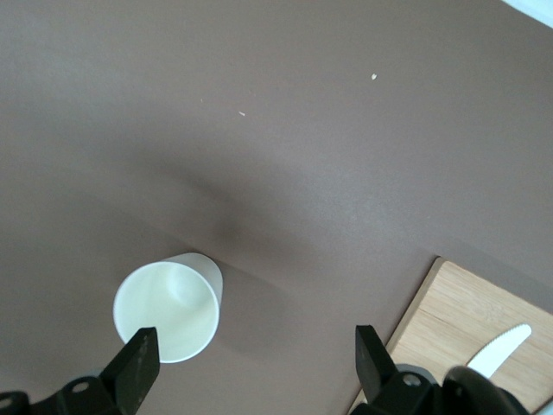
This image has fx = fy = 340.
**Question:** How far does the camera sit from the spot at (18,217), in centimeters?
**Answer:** Close to 31.2 cm.

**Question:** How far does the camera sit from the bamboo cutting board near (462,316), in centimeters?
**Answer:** Close to 30.0 cm.

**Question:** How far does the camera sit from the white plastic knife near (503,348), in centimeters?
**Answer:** Close to 30.2 cm.

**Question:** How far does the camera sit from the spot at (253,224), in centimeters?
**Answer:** Close to 31.1 cm.

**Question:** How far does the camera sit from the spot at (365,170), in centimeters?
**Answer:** Close to 30.6 cm.

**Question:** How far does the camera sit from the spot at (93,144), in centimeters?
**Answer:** Close to 30.7 cm.

